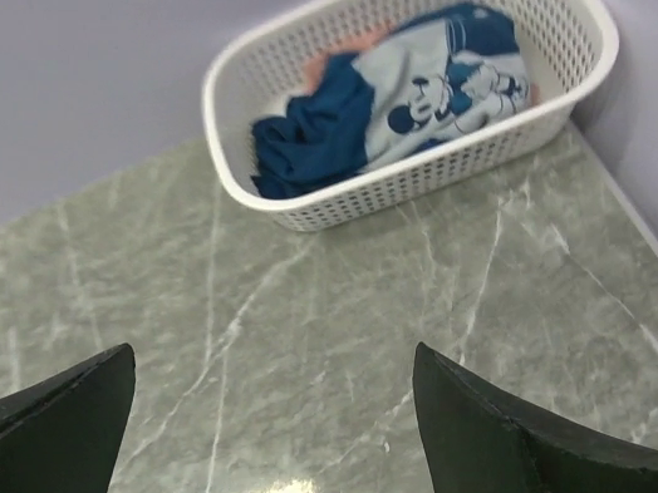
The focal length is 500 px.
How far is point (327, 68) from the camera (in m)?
0.530
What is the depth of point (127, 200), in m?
0.609
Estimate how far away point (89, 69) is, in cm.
51.7
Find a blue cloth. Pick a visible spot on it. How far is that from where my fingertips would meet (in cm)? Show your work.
Where the fingertips would meet: pixel (271, 360), depth ≈ 14.9 cm
Blue cloth: pixel (447, 75), depth ≈ 43.8 cm
Ahead = object depth - fingertip depth = 43.8 - 14.9 = 28.9 cm
Right of the fingertips ≈ 14.7 cm
Down from the fingertips ≈ -21.8 cm
Distance = √(ahead² + right² + down²) = √(28.9² + 14.7² + (-21.8)²) = 39.1 cm
